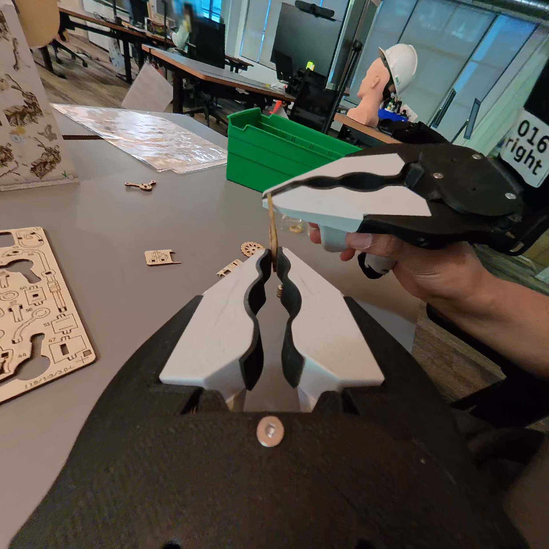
| lens-to-green bin at pixel <282, 148> distance | 15.0 inches. |
| the spot at pixel <428, 328> observed depth | 58.2 inches. |
| distance camera to the small plate at pixel <162, 257> | 9.6 inches. |
| the punched sheet at pixel <39, 312> camera depth | 6.7 inches. |
| the green bin at pixel <282, 148> to the small plate at pixel <162, 257> straight line | 10.5 inches. |
| farther object (the spot at pixel <119, 155> | the grey table at pixel <118, 226>) | The spot at pixel <119, 155>. |
